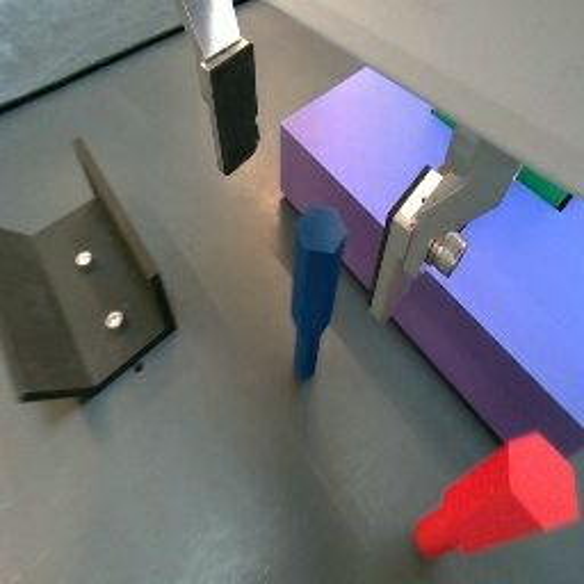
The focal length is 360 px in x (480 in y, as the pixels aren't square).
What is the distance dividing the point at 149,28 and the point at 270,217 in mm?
250

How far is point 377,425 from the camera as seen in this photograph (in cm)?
21.8

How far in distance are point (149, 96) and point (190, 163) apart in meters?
0.09

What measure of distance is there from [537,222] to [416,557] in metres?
0.17

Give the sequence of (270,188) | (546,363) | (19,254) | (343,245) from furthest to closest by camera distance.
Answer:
(270,188) → (19,254) → (546,363) → (343,245)

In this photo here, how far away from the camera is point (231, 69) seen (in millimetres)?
147

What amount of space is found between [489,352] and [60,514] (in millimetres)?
243

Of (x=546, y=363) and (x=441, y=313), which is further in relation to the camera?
(x=441, y=313)

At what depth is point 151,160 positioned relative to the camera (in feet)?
1.04

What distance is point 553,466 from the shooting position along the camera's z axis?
112 millimetres

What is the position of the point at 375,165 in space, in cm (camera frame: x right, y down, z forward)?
(6.1, -6.4, 24.1)

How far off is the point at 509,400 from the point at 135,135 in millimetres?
336

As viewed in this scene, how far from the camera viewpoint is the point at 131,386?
0.23 m

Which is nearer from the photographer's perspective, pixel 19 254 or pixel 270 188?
pixel 19 254

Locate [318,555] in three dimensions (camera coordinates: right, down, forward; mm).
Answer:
(17, 105, 187)

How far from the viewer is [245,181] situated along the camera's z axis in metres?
0.31

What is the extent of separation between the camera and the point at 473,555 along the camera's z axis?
0.19 metres

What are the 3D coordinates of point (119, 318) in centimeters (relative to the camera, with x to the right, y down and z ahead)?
(-10.9, 1.3, 23.2)

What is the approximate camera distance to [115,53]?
1.256 ft

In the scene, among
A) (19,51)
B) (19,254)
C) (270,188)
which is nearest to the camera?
(19,254)

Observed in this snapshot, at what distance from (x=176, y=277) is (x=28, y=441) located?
117mm

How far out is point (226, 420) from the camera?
0.22 m

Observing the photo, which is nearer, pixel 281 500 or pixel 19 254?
pixel 281 500
